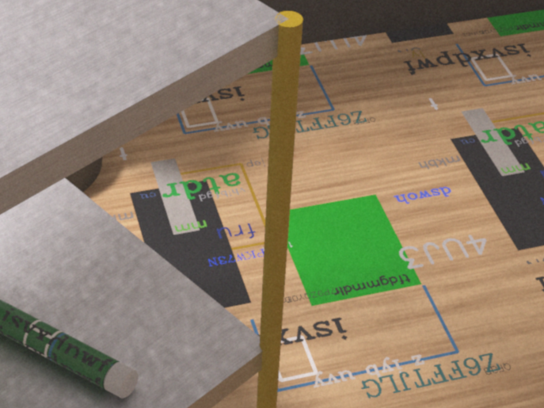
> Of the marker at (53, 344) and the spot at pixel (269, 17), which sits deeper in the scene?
marker at (53, 344)
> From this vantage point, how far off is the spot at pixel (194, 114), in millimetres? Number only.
966
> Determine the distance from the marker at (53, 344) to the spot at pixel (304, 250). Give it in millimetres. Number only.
364
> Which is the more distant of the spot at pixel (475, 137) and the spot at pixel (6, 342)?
spot at pixel (475, 137)
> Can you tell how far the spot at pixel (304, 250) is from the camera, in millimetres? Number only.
855
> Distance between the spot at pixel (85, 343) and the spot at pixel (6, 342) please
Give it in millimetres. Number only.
36
